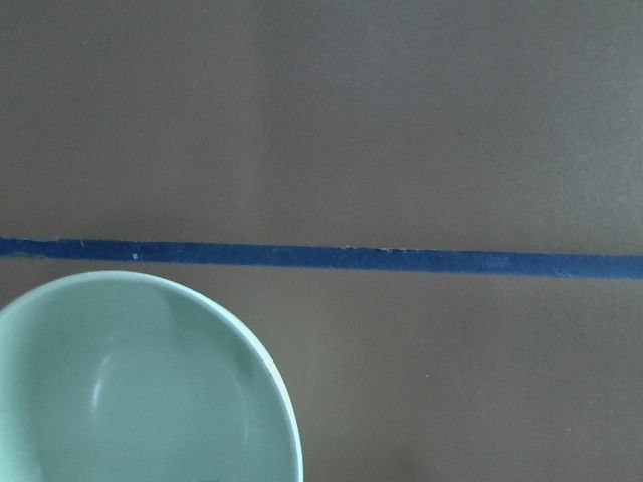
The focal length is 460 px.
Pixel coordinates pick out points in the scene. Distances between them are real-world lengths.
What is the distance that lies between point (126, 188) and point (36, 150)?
0.050 meters

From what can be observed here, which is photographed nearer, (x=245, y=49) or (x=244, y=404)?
(x=244, y=404)

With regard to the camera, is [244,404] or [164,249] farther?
[164,249]

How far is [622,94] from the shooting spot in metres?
0.202

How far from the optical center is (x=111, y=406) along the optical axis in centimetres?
20.3

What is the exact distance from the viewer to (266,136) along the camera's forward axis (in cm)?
21.6

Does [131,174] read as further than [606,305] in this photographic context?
Yes

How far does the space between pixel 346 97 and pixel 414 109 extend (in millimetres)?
32

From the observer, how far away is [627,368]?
7.78 inches

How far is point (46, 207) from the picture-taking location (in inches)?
8.87

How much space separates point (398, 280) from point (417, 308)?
0.049 feet

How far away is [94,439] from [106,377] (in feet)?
0.090

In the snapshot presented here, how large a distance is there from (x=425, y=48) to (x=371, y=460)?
0.612 feet

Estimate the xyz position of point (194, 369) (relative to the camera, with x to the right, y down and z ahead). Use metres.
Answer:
(-0.055, 0.056, 0.200)

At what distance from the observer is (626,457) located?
19.6 centimetres

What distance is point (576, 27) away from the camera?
0.205m

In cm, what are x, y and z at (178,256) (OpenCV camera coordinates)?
(-6.8, 0.8, 21.8)

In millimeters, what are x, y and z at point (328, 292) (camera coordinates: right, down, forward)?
(2, 24, 211)

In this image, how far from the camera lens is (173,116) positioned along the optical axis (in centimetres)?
22.1

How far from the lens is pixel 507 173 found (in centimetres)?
20.5

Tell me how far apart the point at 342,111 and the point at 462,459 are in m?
0.163
